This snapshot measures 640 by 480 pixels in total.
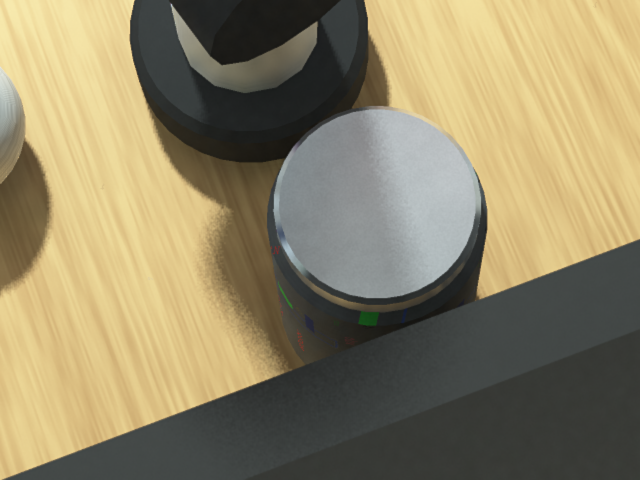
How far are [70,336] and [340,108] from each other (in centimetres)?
14.8

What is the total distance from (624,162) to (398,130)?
0.184 m

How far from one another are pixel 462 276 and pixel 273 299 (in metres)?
0.155

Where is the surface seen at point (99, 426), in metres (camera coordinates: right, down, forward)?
(-0.092, 0.077, 0.979)

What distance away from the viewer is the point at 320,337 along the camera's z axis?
900 millimetres

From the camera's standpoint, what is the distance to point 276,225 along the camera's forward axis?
2.770 ft

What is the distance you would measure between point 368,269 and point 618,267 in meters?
0.291

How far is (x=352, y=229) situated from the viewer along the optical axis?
0.842 m

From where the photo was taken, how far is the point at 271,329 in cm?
98.8

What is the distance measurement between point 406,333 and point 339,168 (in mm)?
303

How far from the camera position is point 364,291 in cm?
83.5

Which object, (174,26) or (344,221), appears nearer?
(344,221)

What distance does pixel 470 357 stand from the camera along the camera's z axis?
546 mm

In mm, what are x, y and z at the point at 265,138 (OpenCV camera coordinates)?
(-23, -42, 977)

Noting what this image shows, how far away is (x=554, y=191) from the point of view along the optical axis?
1001mm

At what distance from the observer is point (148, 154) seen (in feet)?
3.312

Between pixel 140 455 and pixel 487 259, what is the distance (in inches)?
18.40

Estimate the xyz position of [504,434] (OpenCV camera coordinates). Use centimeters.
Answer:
(4.8, 5.1, 61.8)

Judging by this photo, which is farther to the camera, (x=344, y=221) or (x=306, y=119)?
(x=306, y=119)

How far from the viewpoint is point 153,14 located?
0.989 m
